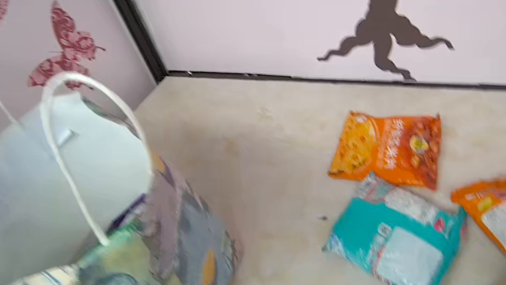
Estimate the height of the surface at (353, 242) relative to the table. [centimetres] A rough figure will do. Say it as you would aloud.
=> Three centimetres.
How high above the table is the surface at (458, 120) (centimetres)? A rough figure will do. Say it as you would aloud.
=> Zero centimetres.
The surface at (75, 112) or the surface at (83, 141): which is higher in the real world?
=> The surface at (75, 112).
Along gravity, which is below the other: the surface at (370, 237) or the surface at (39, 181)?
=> The surface at (370, 237).
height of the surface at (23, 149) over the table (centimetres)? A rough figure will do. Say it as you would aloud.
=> Twenty-four centimetres.
